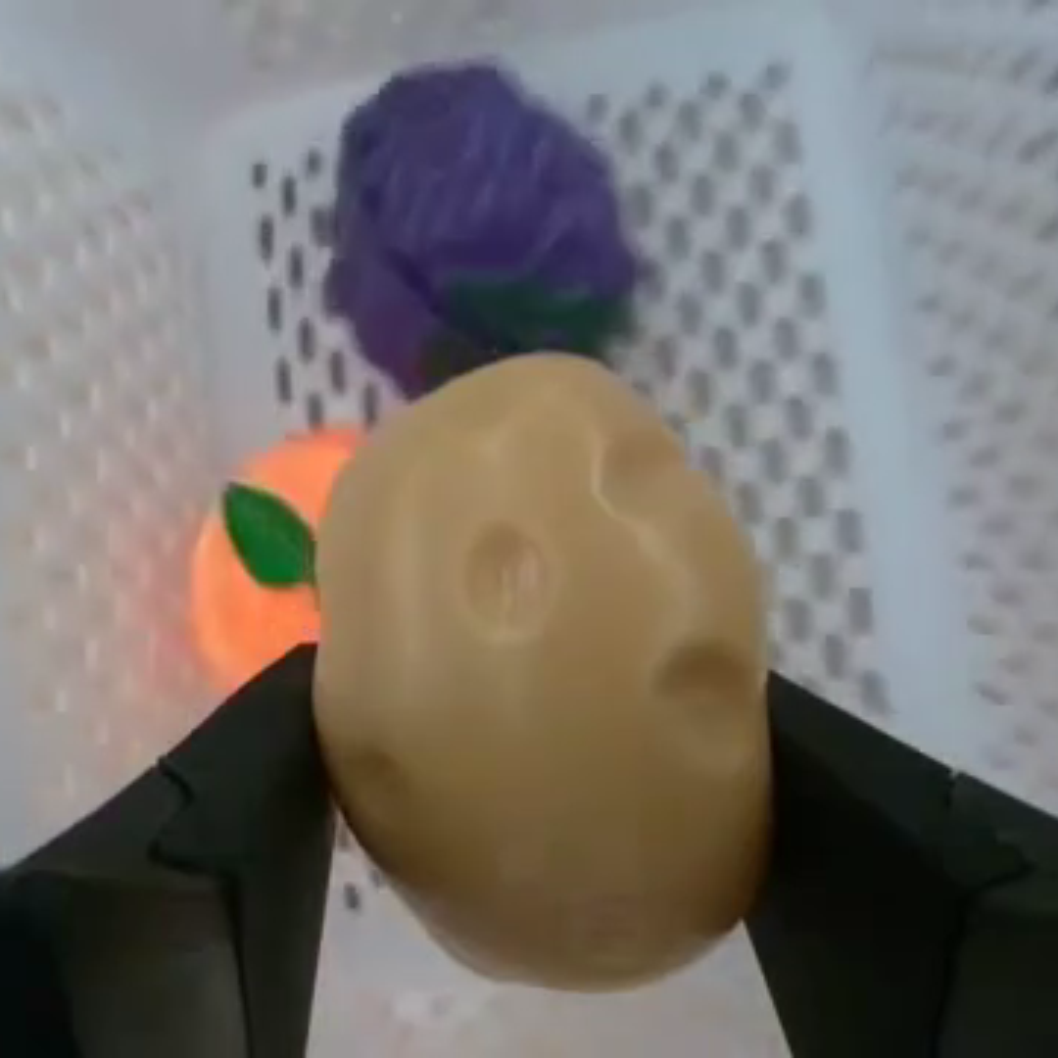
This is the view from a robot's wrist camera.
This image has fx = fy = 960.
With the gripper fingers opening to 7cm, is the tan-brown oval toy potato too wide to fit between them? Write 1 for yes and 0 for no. 0
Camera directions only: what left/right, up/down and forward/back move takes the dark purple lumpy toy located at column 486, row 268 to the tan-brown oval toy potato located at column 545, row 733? 0.3cm to the right, 5.5cm down, 6.0cm back
